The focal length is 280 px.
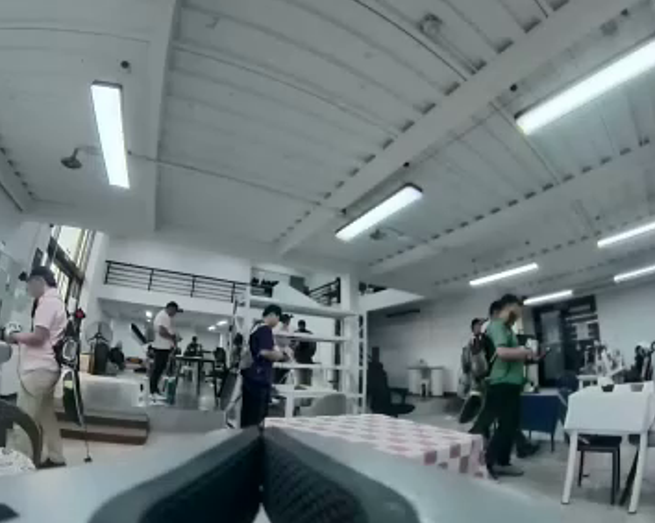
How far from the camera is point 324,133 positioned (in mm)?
2378

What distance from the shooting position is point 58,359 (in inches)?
53.12

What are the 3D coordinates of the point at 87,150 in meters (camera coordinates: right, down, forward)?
(-2.366, -1.226, 2.125)

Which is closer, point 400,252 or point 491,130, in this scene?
point 491,130

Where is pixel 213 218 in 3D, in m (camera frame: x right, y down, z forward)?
(-1.563, -0.621, 3.655)

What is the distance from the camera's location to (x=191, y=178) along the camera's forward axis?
9.194 feet

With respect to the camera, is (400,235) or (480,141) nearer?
(480,141)

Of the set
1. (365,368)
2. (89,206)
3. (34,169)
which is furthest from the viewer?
(365,368)

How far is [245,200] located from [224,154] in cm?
83.4

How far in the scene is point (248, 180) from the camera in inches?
115.03

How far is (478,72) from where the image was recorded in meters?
1.756

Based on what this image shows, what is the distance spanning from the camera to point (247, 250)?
4.239 metres

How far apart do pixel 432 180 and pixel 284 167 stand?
5.194 ft

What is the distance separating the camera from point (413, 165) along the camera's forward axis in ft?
9.112

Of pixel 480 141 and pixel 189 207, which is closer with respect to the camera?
pixel 480 141

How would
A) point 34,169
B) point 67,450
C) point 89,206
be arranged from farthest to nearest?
point 89,206 > point 34,169 > point 67,450

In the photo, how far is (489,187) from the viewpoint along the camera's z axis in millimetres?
3081

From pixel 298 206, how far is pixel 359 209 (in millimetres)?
772

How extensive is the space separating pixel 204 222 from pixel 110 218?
4.488 feet

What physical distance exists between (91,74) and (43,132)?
3.375ft

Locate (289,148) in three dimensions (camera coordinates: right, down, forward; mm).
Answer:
(-327, -1058, 2519)

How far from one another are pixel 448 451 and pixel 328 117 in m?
2.322

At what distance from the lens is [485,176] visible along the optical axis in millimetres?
2900
